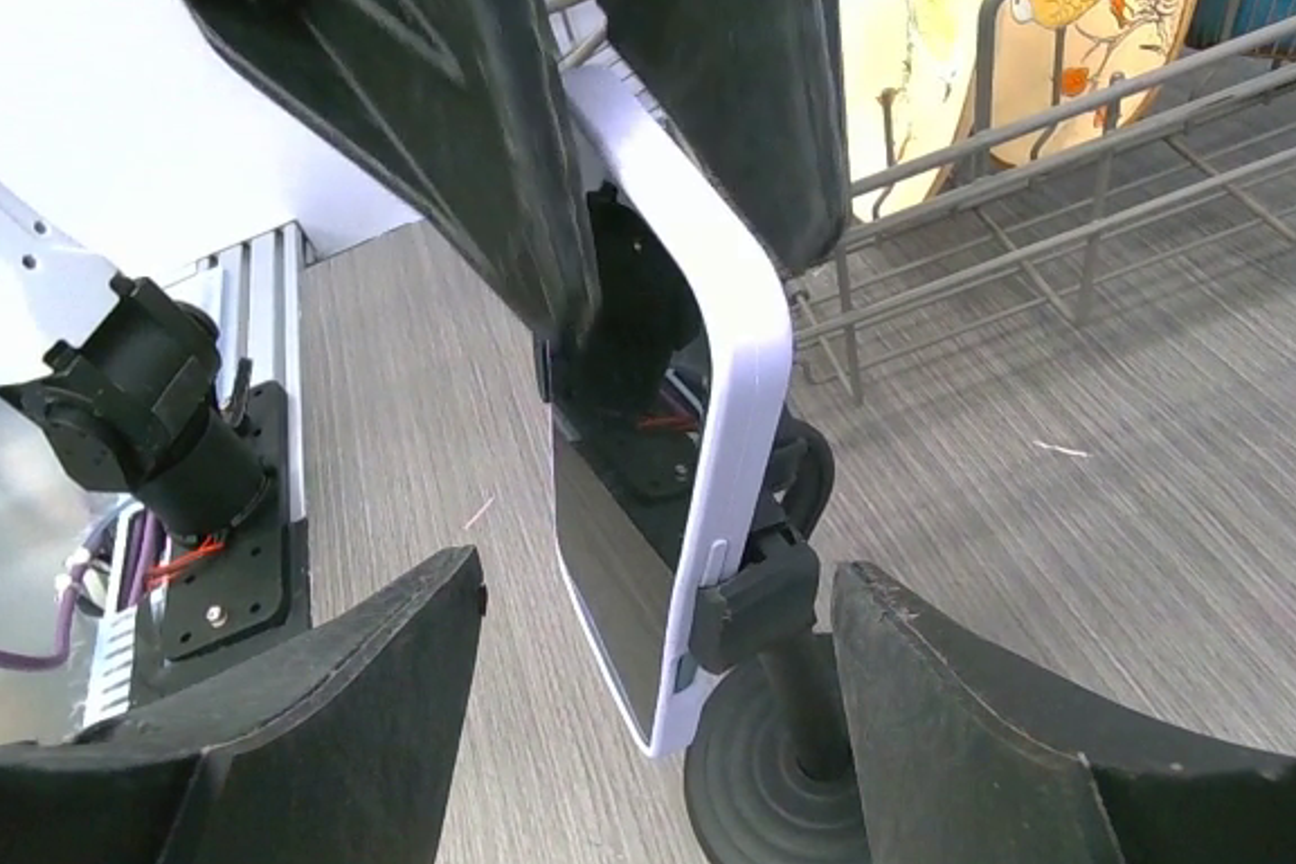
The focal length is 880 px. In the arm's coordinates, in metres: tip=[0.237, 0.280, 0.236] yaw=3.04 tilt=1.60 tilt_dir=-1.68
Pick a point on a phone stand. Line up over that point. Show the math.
Phone stand: pixel (772, 802)
Going straight down, the gripper lands at: (678, 637)
Offset right in the image ≈ -0.007 m (as if seen from straight overhead; perspective puts the point's pixel right of the landing spot)
Offset up in the image ≈ 0.038 m (as if seen from straight overhead; perspective puts the point's pixel below the landing spot)
Image right, in the arm's axes = (cos(yaw), sin(yaw)) = (cos(3.04), sin(3.04)) = (-0.995, 0.101)
Image up, in the arm's axes = (-sin(yaw), cos(yaw)) = (-0.101, -0.995)
Move = offset right × image right + offset up × image up = -0.007 × (-0.995, 0.101) + 0.038 × (-0.101, -0.995) = (0.003, -0.039) m
Target = tip + move = (0.237, 0.280) + (0.003, -0.039) = (0.240, 0.241) m
Length of the move = √(0.003² + (-0.039)²) = 0.039 m
Lined up to begin with (within 0.02 m)? 0.039 ≥ 0.02, so no
